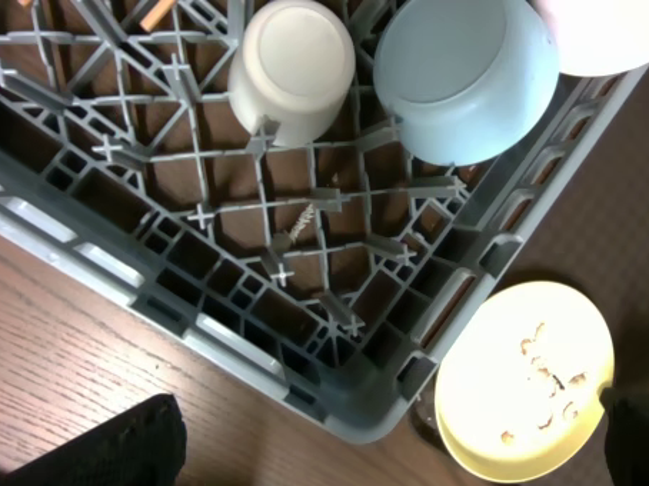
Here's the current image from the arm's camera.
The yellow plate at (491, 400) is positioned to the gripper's right.
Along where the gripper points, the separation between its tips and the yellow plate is 25 cm.
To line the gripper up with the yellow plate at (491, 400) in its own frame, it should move 9 cm right and 23 cm down.
